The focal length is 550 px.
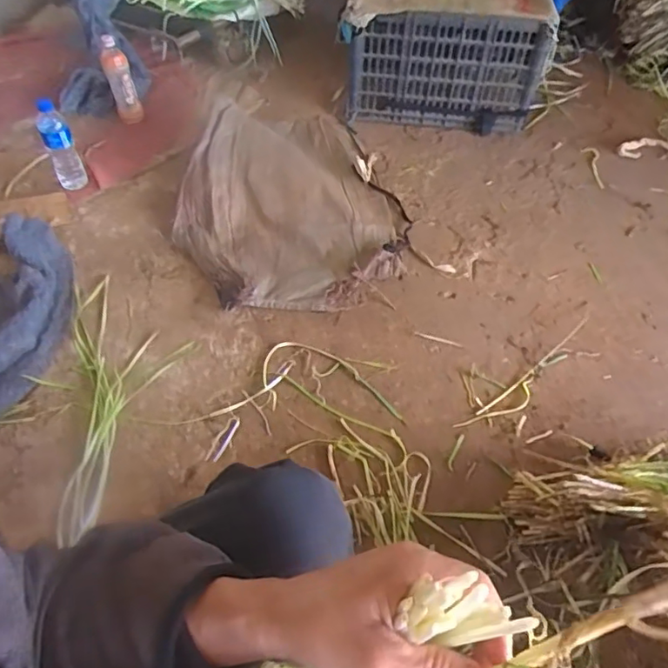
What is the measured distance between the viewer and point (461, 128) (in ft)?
5.09

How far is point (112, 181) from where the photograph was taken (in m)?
1.43

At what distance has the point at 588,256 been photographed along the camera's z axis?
4.097 ft

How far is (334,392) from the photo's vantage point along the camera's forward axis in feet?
3.34

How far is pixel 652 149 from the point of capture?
1.53 metres

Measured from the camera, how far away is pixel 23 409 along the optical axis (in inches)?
38.70

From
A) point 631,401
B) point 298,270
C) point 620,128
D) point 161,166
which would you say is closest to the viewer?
point 631,401

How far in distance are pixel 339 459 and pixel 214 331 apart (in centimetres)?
36.7

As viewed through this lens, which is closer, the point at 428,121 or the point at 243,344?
the point at 243,344

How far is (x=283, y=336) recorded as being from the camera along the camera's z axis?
1.09 meters

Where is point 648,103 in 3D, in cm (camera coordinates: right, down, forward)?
(95.4, -70.1, 167.8)

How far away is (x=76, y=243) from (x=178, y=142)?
0.39 meters

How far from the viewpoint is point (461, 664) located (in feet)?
0.89

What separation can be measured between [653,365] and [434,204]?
0.59m

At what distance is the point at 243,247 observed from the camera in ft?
4.08

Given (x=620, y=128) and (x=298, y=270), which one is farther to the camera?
(x=620, y=128)

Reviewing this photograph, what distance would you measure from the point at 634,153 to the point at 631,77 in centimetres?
49.0

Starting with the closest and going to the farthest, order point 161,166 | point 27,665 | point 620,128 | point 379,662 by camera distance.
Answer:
point 379,662, point 27,665, point 161,166, point 620,128

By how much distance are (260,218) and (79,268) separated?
16.30 inches

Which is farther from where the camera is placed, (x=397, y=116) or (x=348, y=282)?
(x=397, y=116)

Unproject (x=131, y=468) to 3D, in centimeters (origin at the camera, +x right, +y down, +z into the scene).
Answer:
(-34.1, 22.7, 93.3)

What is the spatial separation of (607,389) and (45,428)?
40.39 inches

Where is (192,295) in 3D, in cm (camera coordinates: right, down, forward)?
(-29.5, -8.1, 115.5)
